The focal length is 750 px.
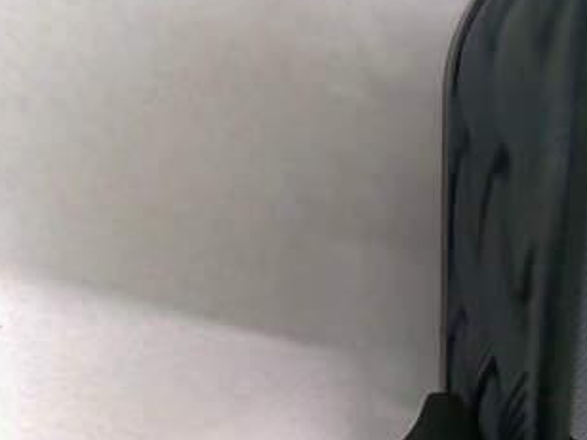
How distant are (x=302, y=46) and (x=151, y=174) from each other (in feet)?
0.088

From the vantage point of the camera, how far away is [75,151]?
0.105m

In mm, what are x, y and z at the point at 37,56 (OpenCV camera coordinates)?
(-32, -20, 102)

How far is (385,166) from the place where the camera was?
0.110 metres

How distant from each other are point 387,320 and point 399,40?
4.2 centimetres

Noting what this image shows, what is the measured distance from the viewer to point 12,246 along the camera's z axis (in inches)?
4.20

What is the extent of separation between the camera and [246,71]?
0.344ft

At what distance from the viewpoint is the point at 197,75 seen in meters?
0.104

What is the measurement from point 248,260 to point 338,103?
0.084 feet

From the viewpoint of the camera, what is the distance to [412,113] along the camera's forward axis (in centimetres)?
10.9

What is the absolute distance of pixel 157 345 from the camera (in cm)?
11.2

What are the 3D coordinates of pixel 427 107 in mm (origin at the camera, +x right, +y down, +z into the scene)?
(20, -16, 109)

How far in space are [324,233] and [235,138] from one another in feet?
0.061

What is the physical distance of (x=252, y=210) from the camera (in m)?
0.109

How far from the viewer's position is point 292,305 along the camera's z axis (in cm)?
11.3

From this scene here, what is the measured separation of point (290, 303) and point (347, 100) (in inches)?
1.22

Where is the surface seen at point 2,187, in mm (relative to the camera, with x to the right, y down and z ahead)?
(-38, -4, 105)

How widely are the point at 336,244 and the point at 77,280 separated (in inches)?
1.44
